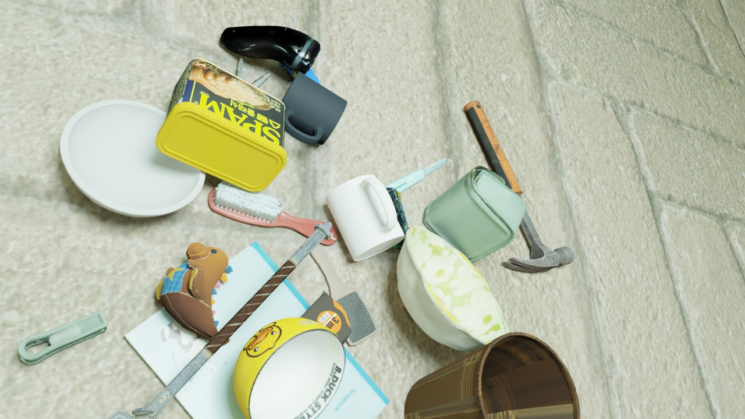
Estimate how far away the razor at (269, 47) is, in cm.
74.8
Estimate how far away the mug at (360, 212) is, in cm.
68.3
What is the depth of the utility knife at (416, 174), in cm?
81.4
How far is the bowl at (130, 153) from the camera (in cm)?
59.6
